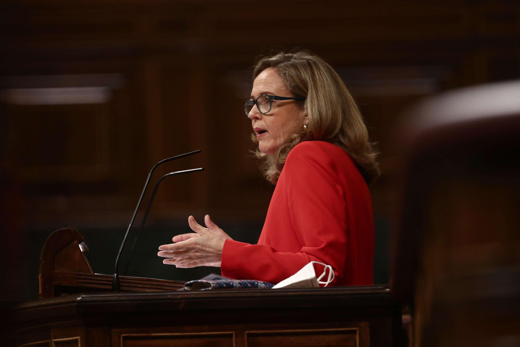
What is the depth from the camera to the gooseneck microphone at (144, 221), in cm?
1056.8
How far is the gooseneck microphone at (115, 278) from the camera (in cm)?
1038.9
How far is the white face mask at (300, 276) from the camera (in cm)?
1008.7
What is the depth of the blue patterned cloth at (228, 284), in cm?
1007.3
